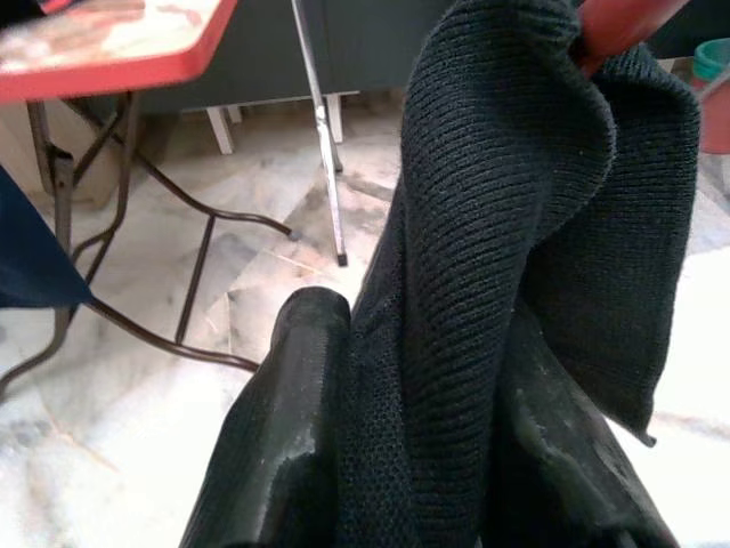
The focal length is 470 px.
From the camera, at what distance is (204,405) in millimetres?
889

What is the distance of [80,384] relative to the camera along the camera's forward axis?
94.2cm

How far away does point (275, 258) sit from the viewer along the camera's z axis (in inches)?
45.09

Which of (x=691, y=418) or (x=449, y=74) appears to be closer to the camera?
(x=449, y=74)

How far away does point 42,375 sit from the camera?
964 mm

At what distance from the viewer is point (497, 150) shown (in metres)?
0.062

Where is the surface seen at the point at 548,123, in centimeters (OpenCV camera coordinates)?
(2.5, -2.1, 6.3)

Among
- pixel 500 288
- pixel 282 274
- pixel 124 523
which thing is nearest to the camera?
pixel 500 288

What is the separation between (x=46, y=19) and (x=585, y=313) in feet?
1.859

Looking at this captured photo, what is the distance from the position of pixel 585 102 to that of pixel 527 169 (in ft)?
0.039

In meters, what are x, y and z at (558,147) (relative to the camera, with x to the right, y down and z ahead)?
(0.026, -0.018, 0.064)

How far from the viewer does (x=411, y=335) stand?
2.59 inches

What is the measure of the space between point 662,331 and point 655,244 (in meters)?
0.018

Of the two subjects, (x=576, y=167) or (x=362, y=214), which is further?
(x=362, y=214)

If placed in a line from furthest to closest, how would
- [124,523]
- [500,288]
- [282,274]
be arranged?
1. [282,274]
2. [124,523]
3. [500,288]

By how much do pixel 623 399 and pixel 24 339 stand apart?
123.8 centimetres

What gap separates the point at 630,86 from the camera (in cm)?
7.1

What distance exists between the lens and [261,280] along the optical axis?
3.599 feet

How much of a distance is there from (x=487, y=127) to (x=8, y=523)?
3.436ft

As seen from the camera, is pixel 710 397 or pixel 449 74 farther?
pixel 710 397

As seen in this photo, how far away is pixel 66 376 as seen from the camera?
95.8 centimetres

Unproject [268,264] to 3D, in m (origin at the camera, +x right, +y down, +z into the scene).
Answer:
(-0.250, -0.024, 1.134)

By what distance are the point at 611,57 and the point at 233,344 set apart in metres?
0.979
